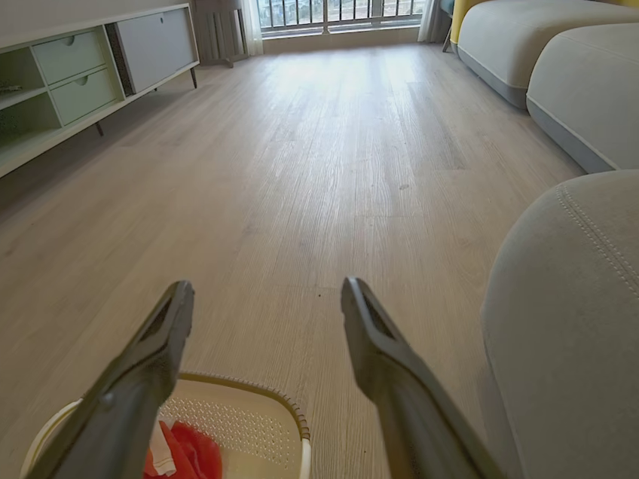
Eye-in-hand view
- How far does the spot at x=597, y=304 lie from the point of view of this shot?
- 34.6 centimeters
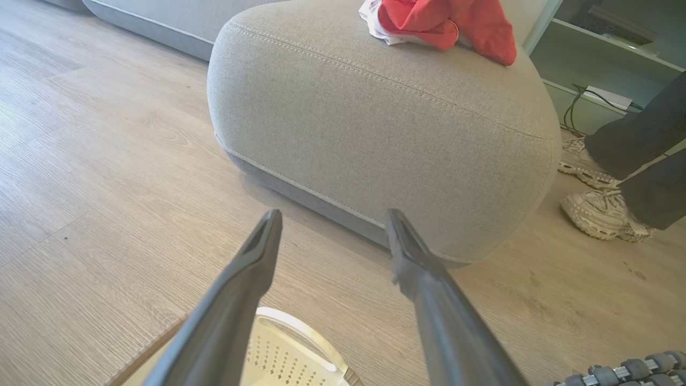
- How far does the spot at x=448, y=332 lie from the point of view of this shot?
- 6.3 centimeters
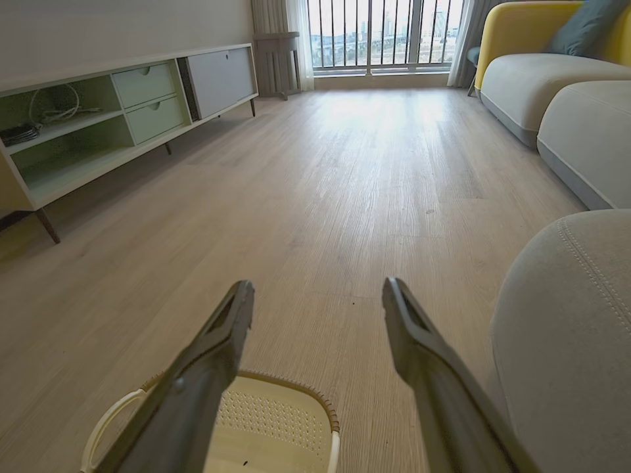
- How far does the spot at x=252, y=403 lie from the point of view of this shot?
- 45.3 centimeters
